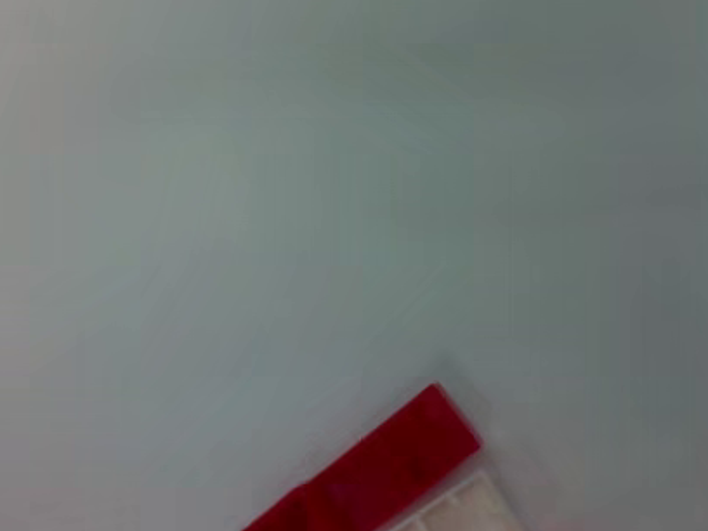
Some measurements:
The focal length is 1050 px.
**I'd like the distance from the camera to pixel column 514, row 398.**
Roughly 8.6 inches

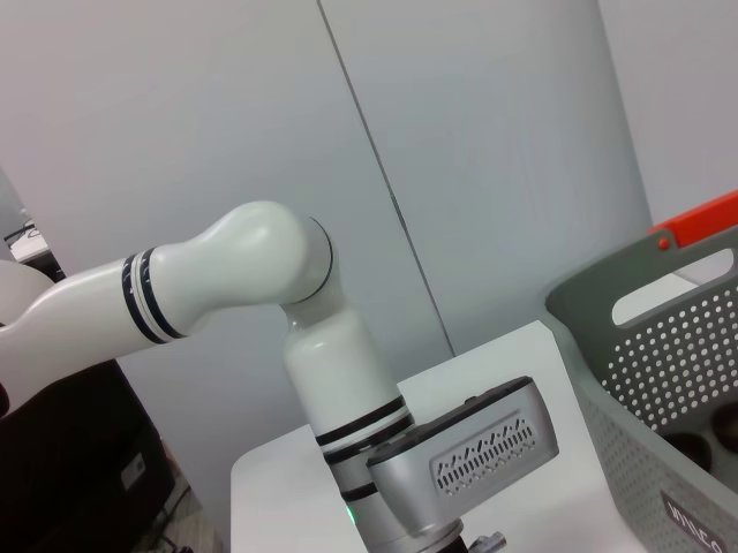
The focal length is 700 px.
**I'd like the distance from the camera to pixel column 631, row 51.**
Roughly 29.8 inches

